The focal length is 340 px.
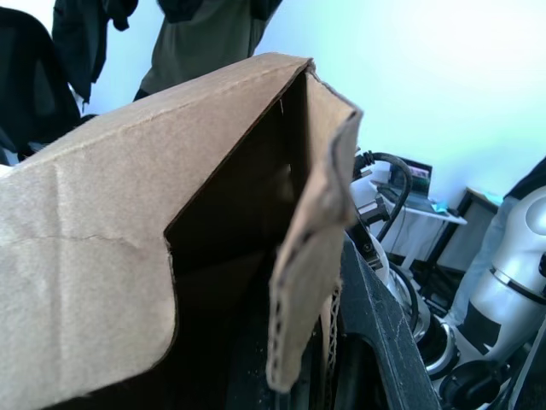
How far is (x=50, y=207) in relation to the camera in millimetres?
63

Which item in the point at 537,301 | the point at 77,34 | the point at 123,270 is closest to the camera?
the point at 123,270

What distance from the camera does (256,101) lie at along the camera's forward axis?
0.205 ft

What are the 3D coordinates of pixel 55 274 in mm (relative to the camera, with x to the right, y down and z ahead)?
(-40, 13, 60)

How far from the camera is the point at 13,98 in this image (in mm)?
859

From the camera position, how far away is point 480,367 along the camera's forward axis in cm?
32.2

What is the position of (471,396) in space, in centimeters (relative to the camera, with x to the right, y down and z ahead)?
(19.0, 18.5, 31.6)

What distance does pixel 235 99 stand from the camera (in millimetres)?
62

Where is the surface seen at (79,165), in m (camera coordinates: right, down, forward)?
(-0.037, -0.007, 0.063)

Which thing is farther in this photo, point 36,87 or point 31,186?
point 36,87

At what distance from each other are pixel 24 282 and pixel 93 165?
25 millimetres

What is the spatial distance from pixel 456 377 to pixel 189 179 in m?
0.376

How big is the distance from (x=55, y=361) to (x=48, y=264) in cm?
2.1

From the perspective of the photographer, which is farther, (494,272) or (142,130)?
(494,272)

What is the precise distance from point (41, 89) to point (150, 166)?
1.076 meters

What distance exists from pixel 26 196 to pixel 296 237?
0.054 metres

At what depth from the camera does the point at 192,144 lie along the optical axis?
0.201ft

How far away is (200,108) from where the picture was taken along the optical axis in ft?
0.204

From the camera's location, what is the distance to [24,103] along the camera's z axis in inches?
34.35

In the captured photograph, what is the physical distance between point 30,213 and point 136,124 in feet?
0.088

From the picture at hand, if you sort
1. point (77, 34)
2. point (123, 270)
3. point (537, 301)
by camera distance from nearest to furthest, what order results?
point (123, 270)
point (537, 301)
point (77, 34)

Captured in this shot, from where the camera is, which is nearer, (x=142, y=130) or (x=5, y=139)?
(x=142, y=130)

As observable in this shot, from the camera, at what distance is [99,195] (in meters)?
0.061
